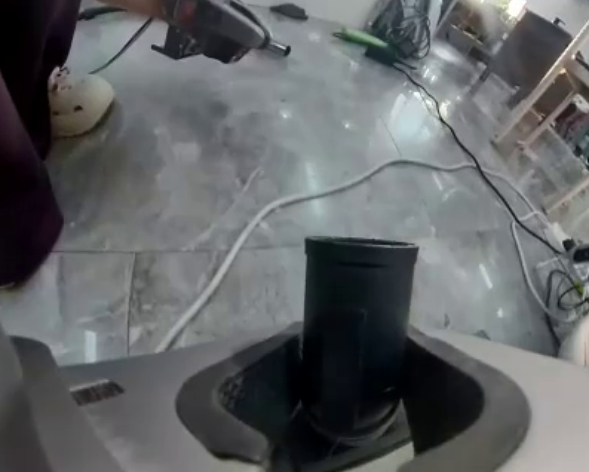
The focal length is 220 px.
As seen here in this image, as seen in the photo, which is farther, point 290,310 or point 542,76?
point 542,76

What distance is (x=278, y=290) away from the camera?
243 millimetres

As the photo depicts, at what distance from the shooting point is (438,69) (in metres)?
0.908

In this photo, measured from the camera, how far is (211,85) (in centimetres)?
39.7

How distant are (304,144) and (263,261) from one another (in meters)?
0.212

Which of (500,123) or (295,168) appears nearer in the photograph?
(295,168)

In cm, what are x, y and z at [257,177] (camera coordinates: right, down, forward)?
(-5.3, -7.9, 30.8)

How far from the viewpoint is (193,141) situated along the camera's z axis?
321mm

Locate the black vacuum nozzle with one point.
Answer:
(356, 319)

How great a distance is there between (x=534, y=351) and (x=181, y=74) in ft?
2.798

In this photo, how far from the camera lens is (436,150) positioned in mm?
434

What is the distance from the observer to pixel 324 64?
543 mm

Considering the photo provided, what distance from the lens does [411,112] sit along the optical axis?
0.507 meters

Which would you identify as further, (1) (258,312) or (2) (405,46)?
(2) (405,46)

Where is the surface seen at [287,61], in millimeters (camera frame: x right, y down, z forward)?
(-42, -460, 508)

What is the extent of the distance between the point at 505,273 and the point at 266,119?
518 millimetres

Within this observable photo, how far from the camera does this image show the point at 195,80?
39.7 cm

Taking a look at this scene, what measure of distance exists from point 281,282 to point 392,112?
50.2cm
